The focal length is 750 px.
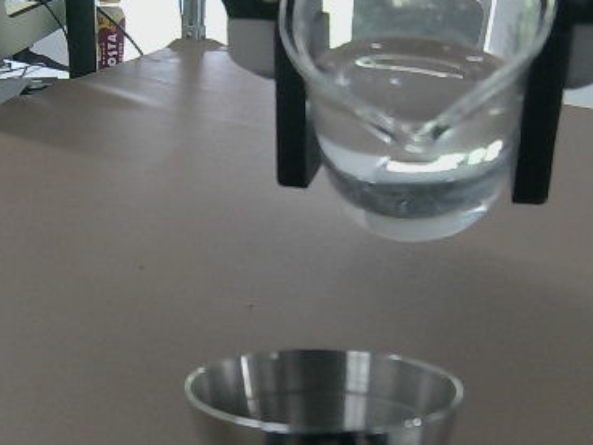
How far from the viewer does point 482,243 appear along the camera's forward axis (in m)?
0.67

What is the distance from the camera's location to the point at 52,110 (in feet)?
2.94

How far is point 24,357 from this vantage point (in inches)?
17.63

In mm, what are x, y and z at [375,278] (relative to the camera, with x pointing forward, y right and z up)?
(592, 62, -45)

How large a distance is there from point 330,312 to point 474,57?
409 mm

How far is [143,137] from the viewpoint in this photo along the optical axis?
84.5cm

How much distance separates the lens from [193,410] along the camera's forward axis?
0.12m

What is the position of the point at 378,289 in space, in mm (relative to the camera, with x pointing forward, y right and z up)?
(576, 63, -52)

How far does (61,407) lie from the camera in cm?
41.0

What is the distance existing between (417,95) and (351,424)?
65 millimetres

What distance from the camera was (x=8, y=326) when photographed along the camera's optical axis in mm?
476

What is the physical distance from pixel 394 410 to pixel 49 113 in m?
0.82

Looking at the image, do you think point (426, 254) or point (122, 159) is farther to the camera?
point (122, 159)

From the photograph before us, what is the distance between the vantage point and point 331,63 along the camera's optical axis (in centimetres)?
14.6

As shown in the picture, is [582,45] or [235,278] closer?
[582,45]

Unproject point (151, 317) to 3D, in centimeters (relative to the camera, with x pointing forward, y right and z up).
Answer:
(50.5, -9.9, -6.5)

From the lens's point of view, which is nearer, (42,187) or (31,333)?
(31,333)

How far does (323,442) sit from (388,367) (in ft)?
0.14

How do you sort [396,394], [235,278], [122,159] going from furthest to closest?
1. [122,159]
2. [235,278]
3. [396,394]

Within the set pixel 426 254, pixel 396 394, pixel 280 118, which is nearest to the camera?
pixel 396 394

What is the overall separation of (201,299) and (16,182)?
0.27m

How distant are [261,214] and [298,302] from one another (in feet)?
0.51

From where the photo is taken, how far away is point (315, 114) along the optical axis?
155mm
